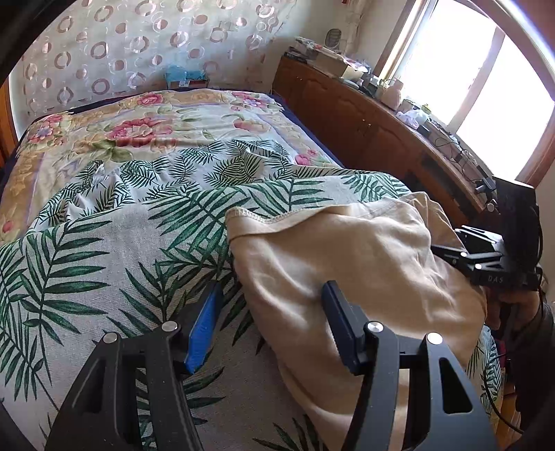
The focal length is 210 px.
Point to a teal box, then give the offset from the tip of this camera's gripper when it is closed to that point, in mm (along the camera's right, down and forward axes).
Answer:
(184, 75), offset (-650, -1209, 1044)

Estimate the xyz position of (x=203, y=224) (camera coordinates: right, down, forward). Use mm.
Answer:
(-49, -6, 150)

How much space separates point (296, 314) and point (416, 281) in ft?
0.279

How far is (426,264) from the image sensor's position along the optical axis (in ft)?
0.468

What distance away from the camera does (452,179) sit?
82.3 cm

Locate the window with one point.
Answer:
(486, 69)

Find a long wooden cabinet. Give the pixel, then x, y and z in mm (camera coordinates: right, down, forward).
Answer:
[364,118], at (603, -743, 1153)

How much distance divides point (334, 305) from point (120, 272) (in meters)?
0.127

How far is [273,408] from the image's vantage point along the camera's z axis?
91 mm

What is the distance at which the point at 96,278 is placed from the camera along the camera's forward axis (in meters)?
0.100

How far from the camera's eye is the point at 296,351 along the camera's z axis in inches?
3.81

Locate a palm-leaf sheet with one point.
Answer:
(87,250)

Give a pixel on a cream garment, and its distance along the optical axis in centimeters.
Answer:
(347, 264), 12.5 centimeters

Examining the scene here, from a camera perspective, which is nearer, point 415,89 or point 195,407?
point 195,407

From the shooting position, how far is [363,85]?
1237mm

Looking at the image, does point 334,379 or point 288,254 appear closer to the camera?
point 334,379

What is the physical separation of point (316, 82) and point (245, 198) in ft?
5.454

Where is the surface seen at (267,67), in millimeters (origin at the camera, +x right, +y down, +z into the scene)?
(-41, -1505, 1527)

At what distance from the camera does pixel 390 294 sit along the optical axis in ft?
0.376

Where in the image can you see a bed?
[114, 146]

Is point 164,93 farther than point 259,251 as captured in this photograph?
Yes

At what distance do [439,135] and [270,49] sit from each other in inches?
60.68

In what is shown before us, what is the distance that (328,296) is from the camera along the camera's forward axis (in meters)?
0.102
